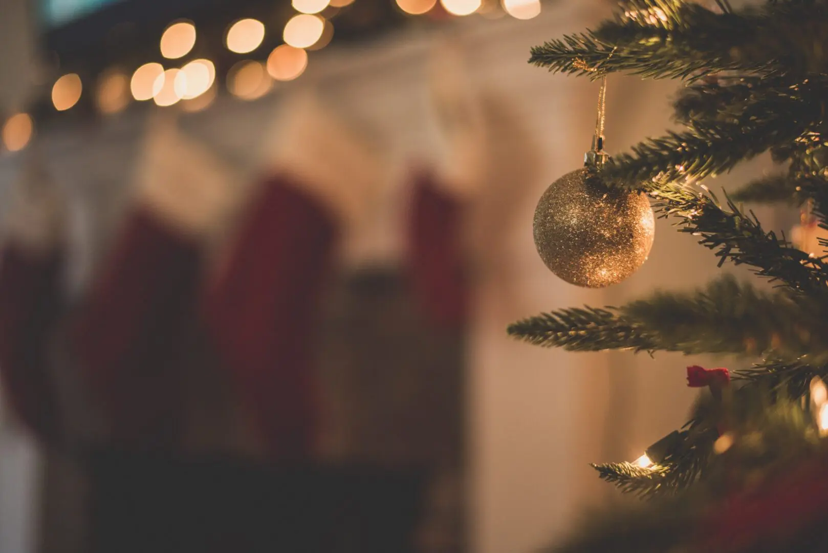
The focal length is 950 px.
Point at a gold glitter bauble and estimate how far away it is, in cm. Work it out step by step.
Position in the image: (592, 230)
Endpoints: (536, 209), (649, 252)
Apparent size = √((649 - 536)² + (252 - 209)²) = 121 px
Actual size ≈ 5.2 cm
Depth = focal length × actual size / apparent size = 950 × 5.2 / 121 = 40.8 cm
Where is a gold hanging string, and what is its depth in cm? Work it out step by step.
Position in the image: (601, 116)
Endpoints: (598, 166), (613, 48)
Apparent size = √((613 - 598)² + (166 - 48)²) = 119 px
Actual size ≈ 5.2 cm
Depth = focal length × actual size / apparent size = 950 × 5.2 / 119 = 41.5 cm
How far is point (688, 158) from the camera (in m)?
0.374
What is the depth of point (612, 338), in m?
0.408
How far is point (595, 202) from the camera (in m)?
0.407
